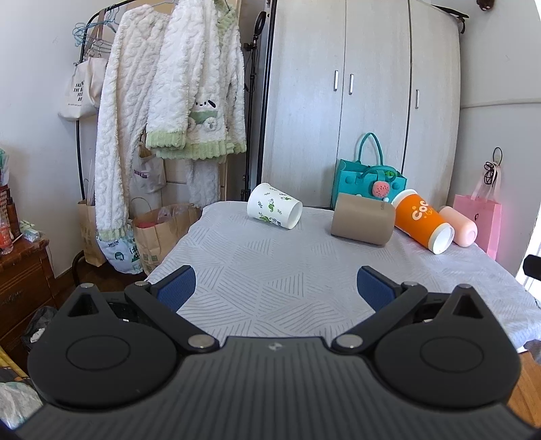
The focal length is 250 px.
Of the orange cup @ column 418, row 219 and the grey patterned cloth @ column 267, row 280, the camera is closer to the grey patterned cloth.
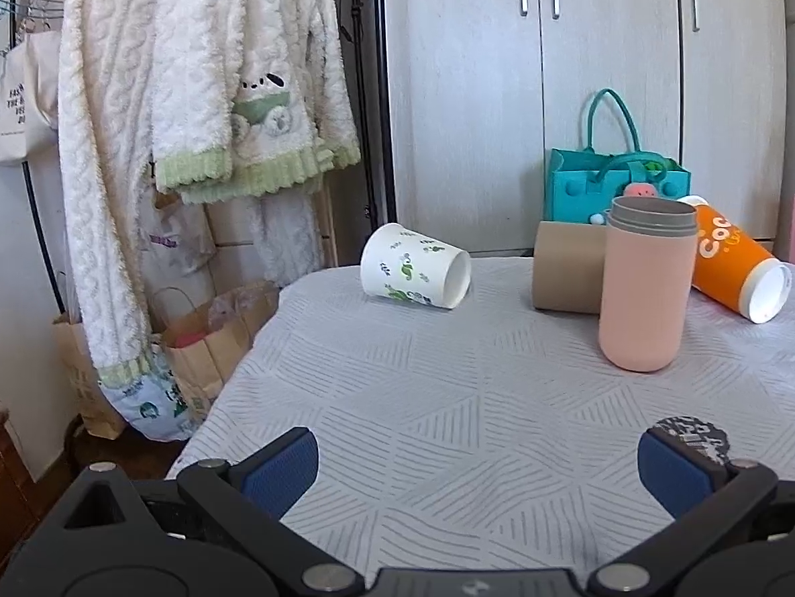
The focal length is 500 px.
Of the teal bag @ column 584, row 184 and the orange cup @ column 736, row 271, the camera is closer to the orange cup.
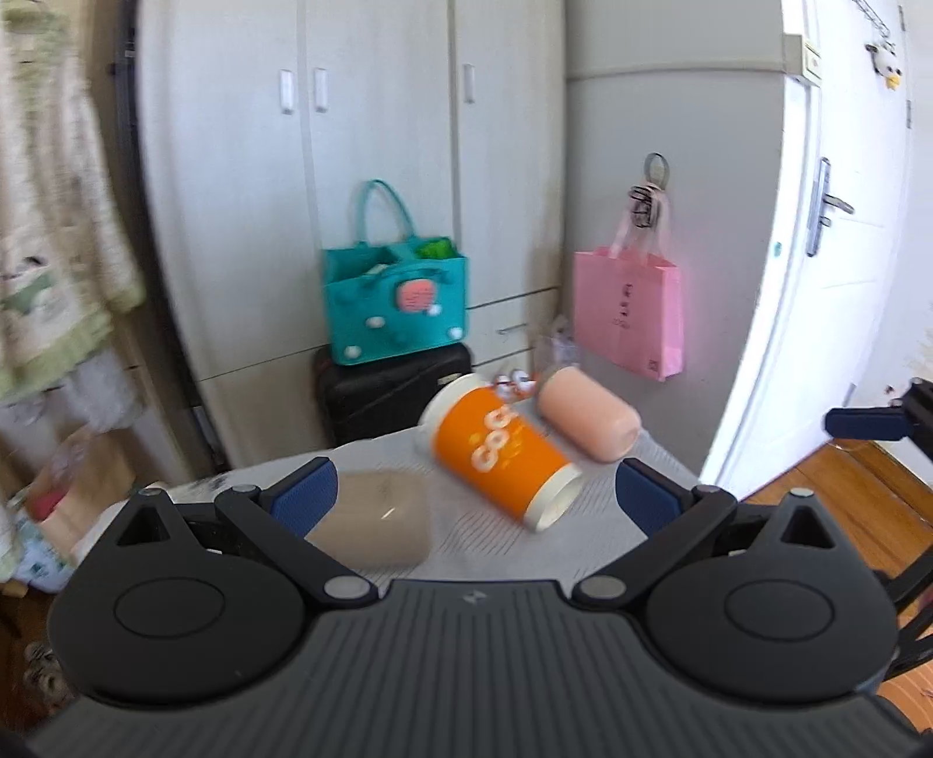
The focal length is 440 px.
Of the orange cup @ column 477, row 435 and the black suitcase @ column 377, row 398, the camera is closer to the orange cup.
